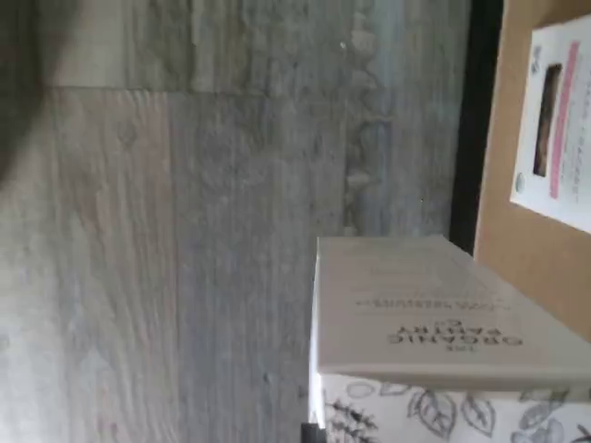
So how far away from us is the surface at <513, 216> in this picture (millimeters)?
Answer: Roughly 418 mm from the viewpoint.
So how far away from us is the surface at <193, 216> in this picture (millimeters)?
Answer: Roughly 465 mm from the viewpoint.
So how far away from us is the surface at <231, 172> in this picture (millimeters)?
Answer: Roughly 459 mm from the viewpoint.
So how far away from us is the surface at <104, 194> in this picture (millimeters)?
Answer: Roughly 454 mm from the viewpoint.
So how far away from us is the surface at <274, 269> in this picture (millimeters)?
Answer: Roughly 482 mm from the viewpoint.
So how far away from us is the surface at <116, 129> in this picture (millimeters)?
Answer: Roughly 444 mm from the viewpoint.
